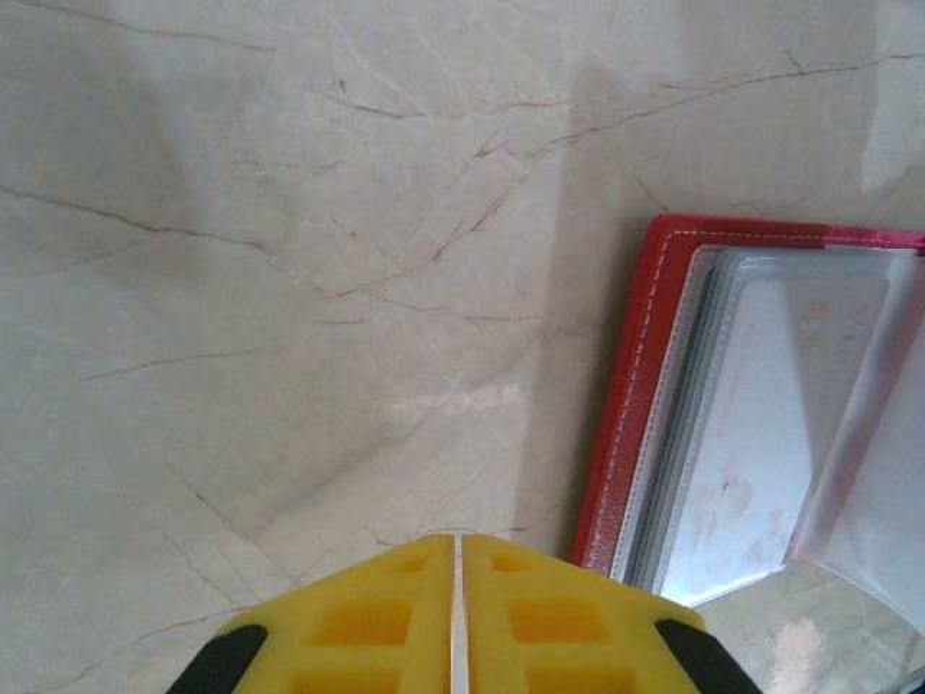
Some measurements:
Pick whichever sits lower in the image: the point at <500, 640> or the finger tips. the point at <500, 640>
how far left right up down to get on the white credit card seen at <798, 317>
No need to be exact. right: 77mm, then up: 23mm
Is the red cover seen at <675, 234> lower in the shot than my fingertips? no
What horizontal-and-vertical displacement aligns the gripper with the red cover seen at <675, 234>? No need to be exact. right: 41mm, then up: 45mm
